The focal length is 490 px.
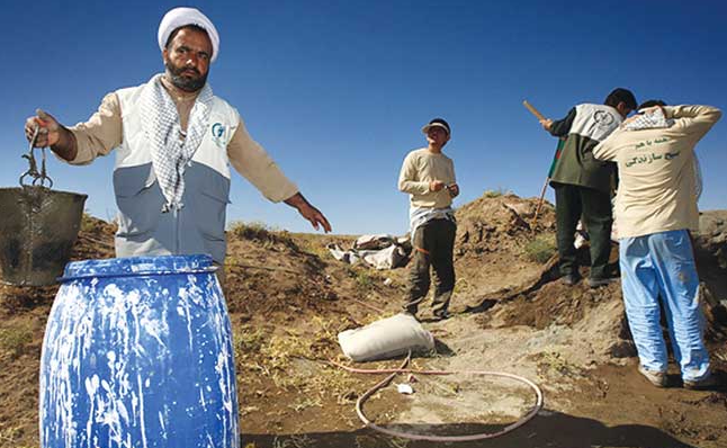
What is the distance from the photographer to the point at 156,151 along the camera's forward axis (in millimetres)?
2225

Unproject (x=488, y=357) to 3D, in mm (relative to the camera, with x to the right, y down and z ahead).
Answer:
(1198, 1276, 4699)

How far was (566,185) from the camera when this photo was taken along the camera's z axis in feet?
18.0

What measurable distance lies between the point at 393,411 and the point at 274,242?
6.54 m

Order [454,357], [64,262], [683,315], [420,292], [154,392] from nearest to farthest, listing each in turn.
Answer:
[154,392]
[64,262]
[683,315]
[454,357]
[420,292]

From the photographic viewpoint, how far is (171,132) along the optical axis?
228cm

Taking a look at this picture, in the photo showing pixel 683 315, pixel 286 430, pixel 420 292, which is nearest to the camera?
pixel 286 430

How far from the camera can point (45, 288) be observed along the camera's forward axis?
5.60 metres

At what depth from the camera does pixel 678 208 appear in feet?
13.2

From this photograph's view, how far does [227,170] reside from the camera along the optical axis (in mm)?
2443

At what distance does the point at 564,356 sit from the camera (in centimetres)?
446

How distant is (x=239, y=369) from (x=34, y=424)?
157 centimetres

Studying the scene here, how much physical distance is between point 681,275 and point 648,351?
2.23ft

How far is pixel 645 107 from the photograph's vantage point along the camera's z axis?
4.31 meters

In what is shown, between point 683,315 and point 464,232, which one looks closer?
point 683,315

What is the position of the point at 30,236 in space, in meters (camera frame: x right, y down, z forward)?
(-1.37, 0.05, 1.98)

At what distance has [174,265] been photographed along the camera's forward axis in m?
1.50

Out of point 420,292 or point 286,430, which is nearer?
point 286,430

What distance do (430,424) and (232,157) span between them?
7.25ft

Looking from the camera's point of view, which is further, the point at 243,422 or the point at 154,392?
the point at 243,422

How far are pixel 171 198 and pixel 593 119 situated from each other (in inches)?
184

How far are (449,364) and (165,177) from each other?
3.33 meters

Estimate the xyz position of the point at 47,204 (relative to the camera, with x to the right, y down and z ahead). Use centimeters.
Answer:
(-130, -8, 199)
